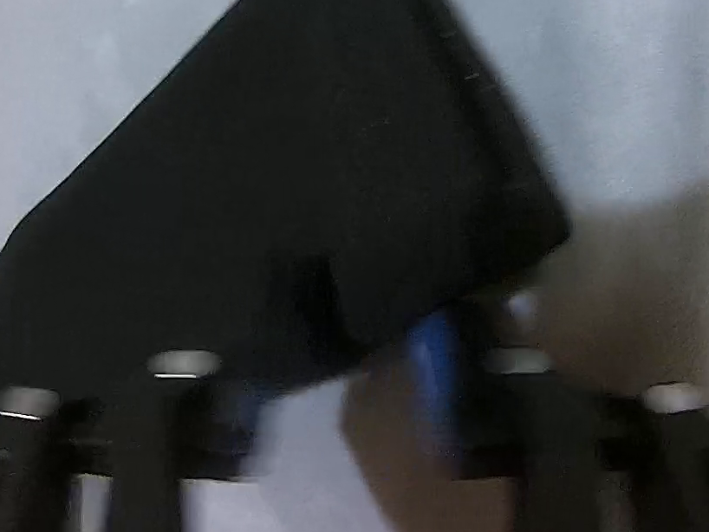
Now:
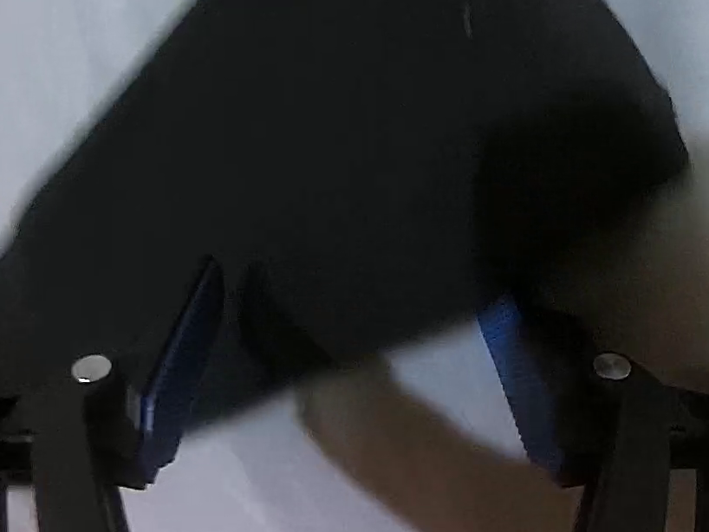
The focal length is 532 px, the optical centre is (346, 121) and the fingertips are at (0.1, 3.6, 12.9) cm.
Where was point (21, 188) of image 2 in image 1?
[8, 208]
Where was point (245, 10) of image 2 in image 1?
[225, 76]
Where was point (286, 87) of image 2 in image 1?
[260, 148]
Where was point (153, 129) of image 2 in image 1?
[140, 172]
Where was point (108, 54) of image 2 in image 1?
[98, 99]
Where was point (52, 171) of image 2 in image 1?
[40, 197]
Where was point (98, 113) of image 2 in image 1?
[88, 152]
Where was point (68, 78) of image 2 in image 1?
[58, 114]
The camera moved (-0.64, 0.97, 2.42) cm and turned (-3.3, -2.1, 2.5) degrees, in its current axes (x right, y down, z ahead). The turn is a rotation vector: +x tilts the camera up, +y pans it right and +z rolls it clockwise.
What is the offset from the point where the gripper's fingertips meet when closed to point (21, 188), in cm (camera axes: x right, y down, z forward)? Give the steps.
Same point in image 1: (8, 208)
Lens distortion: too large to triangulate
Depth by eye ~ 28.9 cm
Right of the camera ~ -20.6 cm
Down from the camera ~ 4.2 cm
Offset = (right, down, depth) - fingertips = (-20.6, 4.2, 28.9) - (0.1, 3.6, 12.9) = (-20.7, 0.6, 16.0) cm
Between the fingers? no
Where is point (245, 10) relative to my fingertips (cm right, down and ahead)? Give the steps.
Same point in image 1: (225, 76)
Lens distortion: small
Without the rotation = (225, 76) rotated by (3.3, 2.1, -2.5) degrees = (242, 50)
Parallax in y = 50 - 10 = 40 px
Pixels from centre = 50 - 121 = -71 px
Depth = (focal length * move down - pixels from centre * move ahead) / parallax = (532 * 0.97 - (-71) * 2.42) / 40 = (516.04 - (-171.82)) / 40 = 687.86 / 40 = 17.2 cm
Right of the camera ~ -3.4 cm
Down from the camera ~ -3.7 cm
Offset = (right, down, depth) - fingertips = (-3.4, -3.7, 17.2) - (0.1, 3.6, 12.9) = (-3.5, -7.3, 4.3) cm
Between the fingers? no
